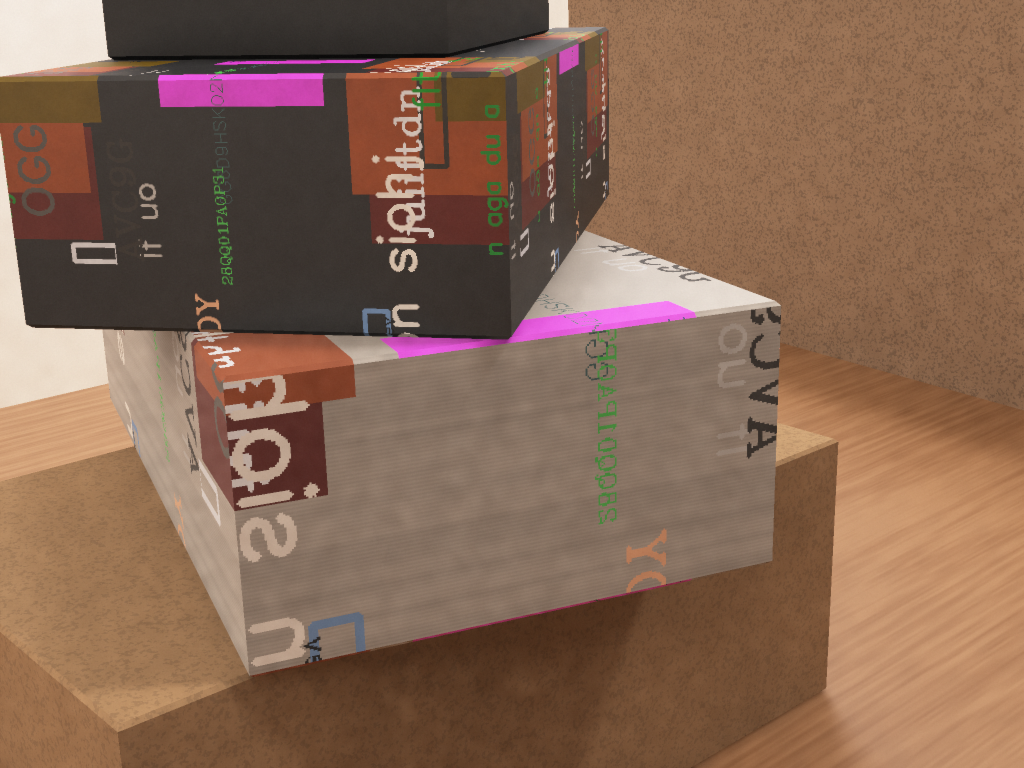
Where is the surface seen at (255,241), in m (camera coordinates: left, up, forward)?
(0.043, 0.024, 0.227)

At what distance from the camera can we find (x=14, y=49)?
8.597 feet

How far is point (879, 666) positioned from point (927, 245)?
270 mm

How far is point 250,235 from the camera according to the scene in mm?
227

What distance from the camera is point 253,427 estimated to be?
0.696ft

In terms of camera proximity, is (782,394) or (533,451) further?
(782,394)

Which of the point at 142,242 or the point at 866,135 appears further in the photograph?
the point at 866,135

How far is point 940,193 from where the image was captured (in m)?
0.569

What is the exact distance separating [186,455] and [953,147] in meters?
0.405

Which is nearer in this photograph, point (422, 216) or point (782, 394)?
point (422, 216)

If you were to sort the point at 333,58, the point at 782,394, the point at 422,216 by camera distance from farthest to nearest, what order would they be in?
the point at 782,394, the point at 333,58, the point at 422,216

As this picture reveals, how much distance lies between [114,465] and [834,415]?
0.325m

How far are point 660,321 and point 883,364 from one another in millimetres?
401

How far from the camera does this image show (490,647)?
0.860 ft

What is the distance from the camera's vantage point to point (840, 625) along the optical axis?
0.382 m

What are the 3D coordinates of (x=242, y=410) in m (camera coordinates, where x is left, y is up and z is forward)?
(0.042, -0.004, 0.211)

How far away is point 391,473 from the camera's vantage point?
0.224 meters

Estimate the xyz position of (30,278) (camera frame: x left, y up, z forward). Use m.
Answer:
(0.084, 0.018, 0.236)

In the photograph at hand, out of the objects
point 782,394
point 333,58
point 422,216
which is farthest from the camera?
point 782,394

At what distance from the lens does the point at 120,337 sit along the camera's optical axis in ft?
1.075

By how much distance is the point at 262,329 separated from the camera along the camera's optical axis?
23.1 cm

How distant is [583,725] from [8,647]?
0.380ft

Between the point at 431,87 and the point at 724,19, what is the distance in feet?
1.542
